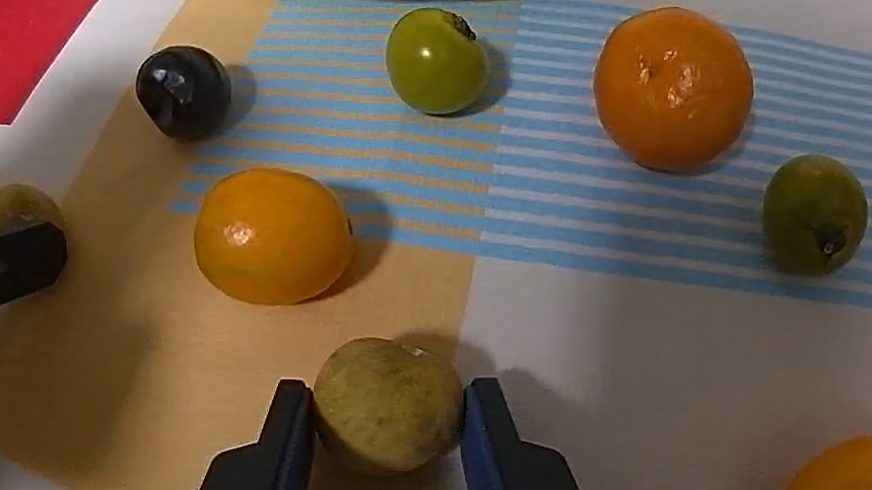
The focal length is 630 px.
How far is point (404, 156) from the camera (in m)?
0.16
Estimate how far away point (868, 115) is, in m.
0.15
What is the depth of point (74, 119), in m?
0.20
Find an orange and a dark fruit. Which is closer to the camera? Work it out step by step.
Orange: at (673, 87), depth ≈ 12.7 cm
Dark fruit: at (183, 87), depth ≈ 16.3 cm
Compare the depths: 12.7 < 16.3
Closer to the camera: orange
